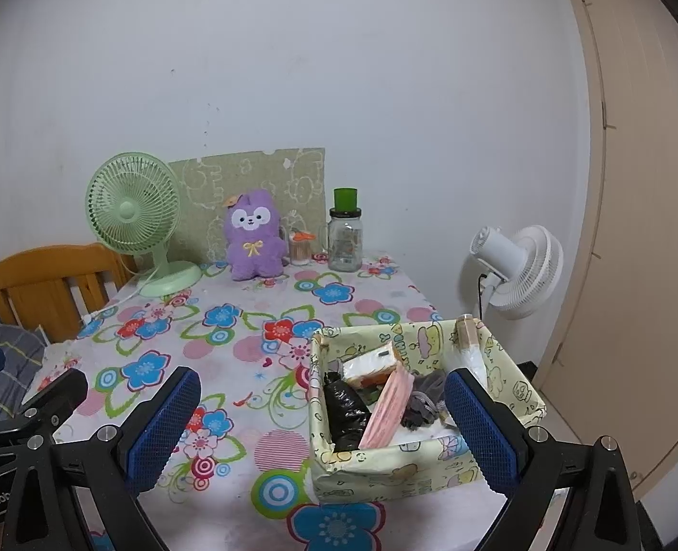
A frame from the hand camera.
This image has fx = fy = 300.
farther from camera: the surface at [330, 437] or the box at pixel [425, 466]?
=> surface at [330, 437]
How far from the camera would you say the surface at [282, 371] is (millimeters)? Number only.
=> 379
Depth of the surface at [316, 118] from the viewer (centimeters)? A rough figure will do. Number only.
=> 66
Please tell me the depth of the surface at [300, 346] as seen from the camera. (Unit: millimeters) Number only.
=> 431
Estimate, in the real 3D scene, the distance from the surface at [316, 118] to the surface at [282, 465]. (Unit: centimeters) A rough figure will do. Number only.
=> 72
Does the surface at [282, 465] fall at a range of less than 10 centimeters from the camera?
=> nope
